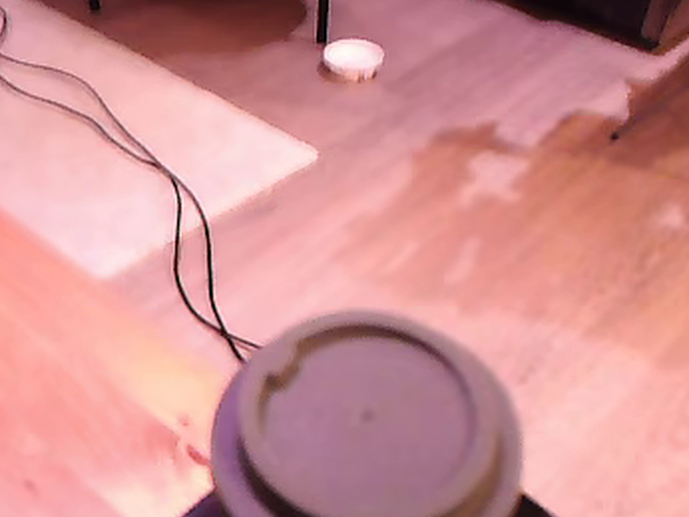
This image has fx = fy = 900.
If I drew a straight line from the coffee capsule @ column 367, row 450 to the point at column 676, row 60, how long would it be (cm)? Digits only.
Answer:
237
Note to self: check how much farther the point at column 636, row 102 is from the camera than the coffee capsule @ column 367, row 450. (Unit: cm) Digits only.
Answer:
200
Seen from the camera, which is farther off, the point at column 124, row 281 or the point at column 546, row 40?
Answer:
point at column 546, row 40
What's the distance between the point at column 494, row 96 and the point at column 116, row 82 (cm)? Digits only.
Answer:
86
